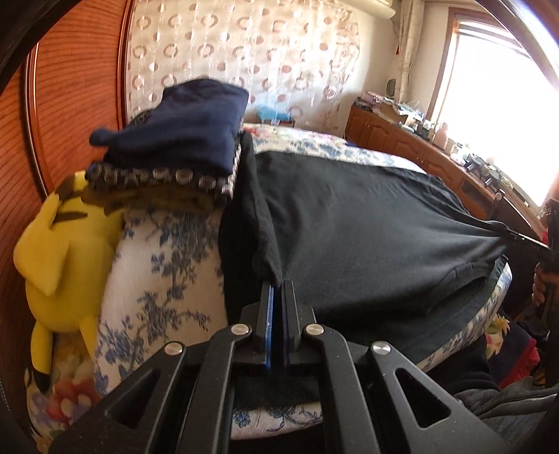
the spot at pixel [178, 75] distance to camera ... 54.3 inches.
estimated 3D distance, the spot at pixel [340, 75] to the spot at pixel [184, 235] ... 90.1 inches.
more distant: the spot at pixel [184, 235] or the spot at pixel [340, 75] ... The spot at pixel [340, 75].
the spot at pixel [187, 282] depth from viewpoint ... 6.2 inches.
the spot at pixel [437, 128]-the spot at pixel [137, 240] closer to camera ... The spot at pixel [137, 240].
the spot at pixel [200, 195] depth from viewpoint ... 7.8 inches.
